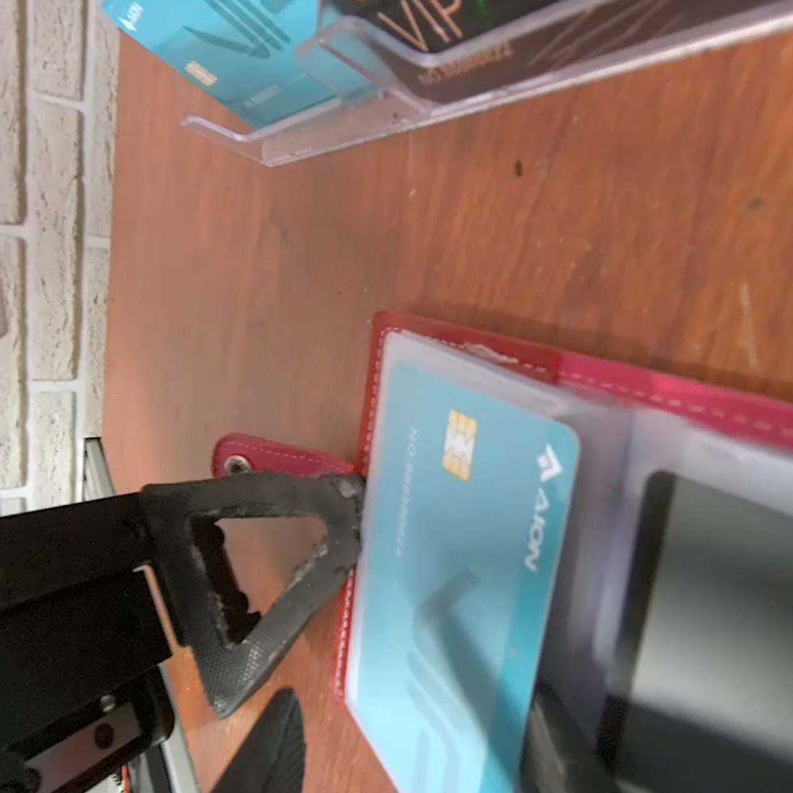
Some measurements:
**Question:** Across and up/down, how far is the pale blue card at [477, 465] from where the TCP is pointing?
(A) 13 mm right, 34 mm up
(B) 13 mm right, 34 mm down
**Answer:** A

